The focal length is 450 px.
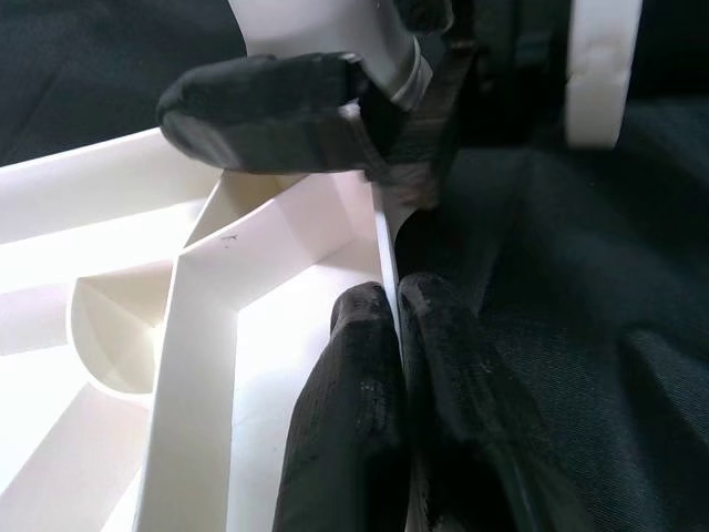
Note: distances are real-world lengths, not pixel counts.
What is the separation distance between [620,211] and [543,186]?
2.9cm

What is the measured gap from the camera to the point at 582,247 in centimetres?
16.6

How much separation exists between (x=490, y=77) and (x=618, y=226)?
3.66 inches

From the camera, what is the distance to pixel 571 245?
0.167 m

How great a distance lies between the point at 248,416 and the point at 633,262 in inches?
5.50

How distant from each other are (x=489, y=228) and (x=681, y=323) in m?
0.070

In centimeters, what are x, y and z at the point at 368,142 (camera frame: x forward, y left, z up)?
(8.7, -0.2, 2.4)

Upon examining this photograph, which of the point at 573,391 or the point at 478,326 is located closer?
the point at 478,326

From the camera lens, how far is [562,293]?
16.0cm

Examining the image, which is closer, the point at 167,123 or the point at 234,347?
the point at 167,123

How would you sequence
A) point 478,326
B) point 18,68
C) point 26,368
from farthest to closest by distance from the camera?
1. point 18,68
2. point 26,368
3. point 478,326

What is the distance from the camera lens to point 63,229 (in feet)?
0.643

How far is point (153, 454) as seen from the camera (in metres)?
0.101

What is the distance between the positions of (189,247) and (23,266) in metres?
0.109

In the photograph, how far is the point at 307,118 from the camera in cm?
8.5

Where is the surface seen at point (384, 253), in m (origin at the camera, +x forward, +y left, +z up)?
(0.100, -0.005, 0.003)

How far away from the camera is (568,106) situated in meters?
0.101

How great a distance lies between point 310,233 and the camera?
0.489ft

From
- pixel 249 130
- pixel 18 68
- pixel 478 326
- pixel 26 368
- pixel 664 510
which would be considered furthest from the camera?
pixel 18 68

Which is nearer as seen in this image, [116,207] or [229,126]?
[229,126]

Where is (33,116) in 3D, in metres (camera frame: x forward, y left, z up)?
(0.299, 0.218, 0.099)

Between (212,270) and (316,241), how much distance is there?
0.035 m

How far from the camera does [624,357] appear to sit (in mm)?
144
